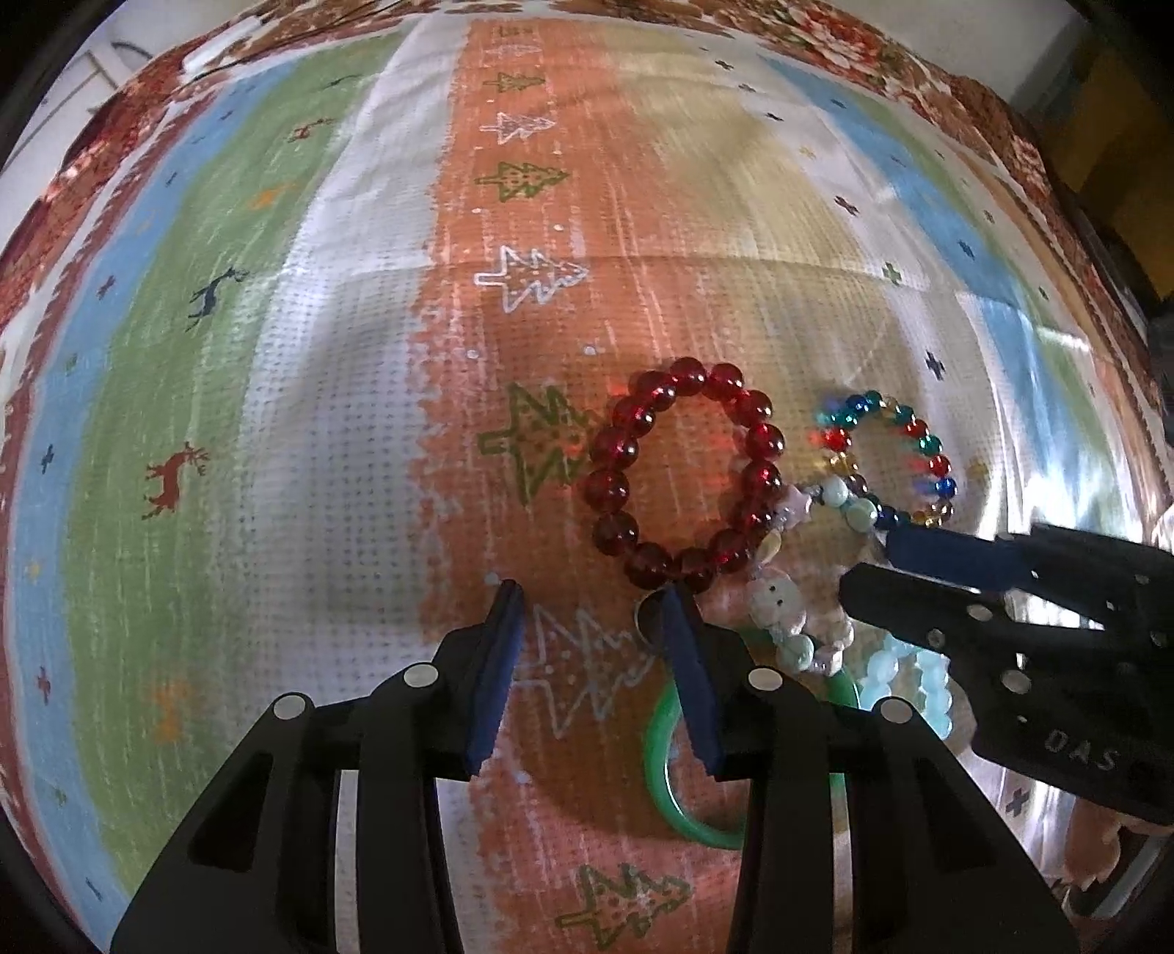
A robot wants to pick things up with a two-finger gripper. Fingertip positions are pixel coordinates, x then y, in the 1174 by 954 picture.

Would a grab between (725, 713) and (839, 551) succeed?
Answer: Yes

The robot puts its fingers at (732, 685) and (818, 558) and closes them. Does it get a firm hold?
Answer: Yes

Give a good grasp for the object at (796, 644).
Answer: [[751, 690], [832, 588]]

